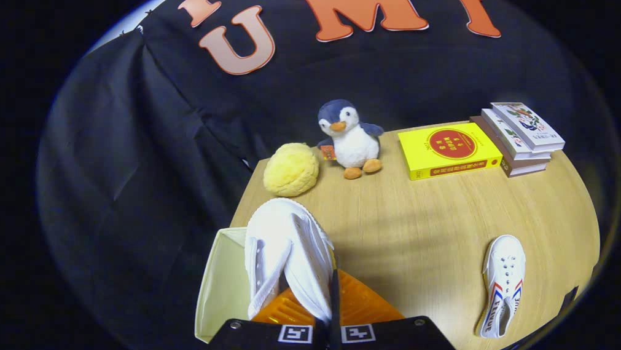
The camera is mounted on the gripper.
From the lens, the plush penguin @ (351, 139) is about 49.7 centimetres away.
Along the optical axis, the surface at (258, 205) lies beyond the wood-grain tabletop @ (419, 225) by 28.2 centimetres.
The distance between the lens and the white canvas shoe @ (287, 256) is 11.6 centimetres.
